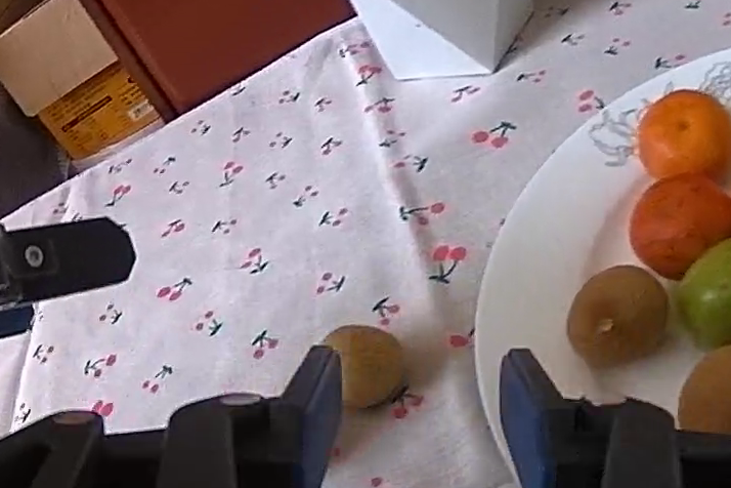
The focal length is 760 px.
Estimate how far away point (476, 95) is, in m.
0.344
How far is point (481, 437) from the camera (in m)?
0.212
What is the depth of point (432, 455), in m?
0.214
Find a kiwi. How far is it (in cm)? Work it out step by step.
Pixel: (363, 366)
Edges: (358, 324), (383, 404)
Span in the image = √((383 − 358)² + (404 − 324)²) = 84 px
Real span ≈ 2.6 cm
Depth = focal length × real span / span in the image = 760 × 2.6 / 84 = 23.5 cm
